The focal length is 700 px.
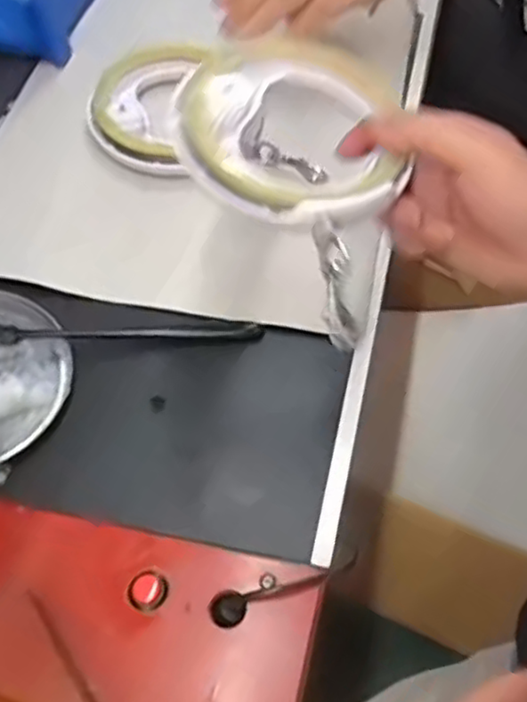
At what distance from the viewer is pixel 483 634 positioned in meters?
0.746

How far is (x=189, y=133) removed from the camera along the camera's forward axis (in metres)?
0.375

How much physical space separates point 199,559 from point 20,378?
0.180 meters

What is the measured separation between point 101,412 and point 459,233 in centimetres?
24.0

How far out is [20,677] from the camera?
0.293 m

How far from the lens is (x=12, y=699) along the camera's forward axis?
28.8 centimetres

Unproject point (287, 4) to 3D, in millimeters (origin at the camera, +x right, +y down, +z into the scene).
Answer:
(23, -283, 592)

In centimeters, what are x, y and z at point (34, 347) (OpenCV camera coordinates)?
(-14.6, 0.0, 46.9)

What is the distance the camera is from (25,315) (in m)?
0.478

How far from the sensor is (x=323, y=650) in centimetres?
81.4

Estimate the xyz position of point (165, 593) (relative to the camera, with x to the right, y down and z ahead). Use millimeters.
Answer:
(-46, 120, 337)

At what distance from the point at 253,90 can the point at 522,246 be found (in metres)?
0.171

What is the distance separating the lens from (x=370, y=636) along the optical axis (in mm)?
837

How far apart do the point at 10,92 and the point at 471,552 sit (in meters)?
0.642

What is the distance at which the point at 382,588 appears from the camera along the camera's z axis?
0.781 metres

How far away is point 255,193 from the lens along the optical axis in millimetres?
367

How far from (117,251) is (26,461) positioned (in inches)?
6.31
